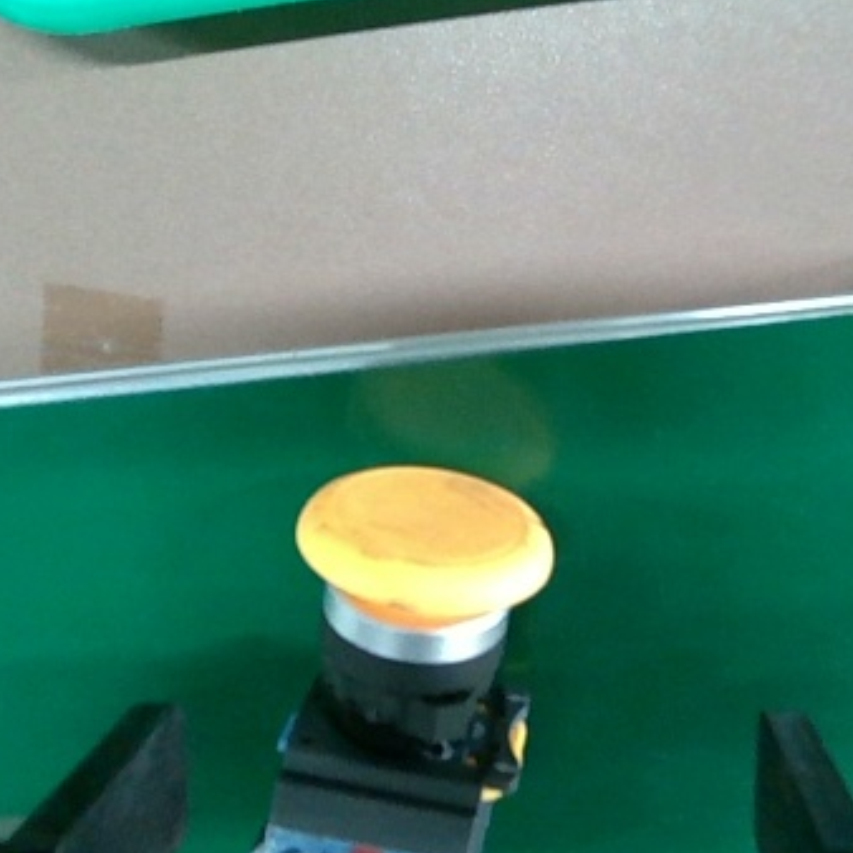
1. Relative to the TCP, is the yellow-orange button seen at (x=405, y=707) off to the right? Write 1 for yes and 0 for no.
0
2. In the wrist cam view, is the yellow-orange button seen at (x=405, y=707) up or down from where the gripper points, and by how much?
Up by 0.5 inches
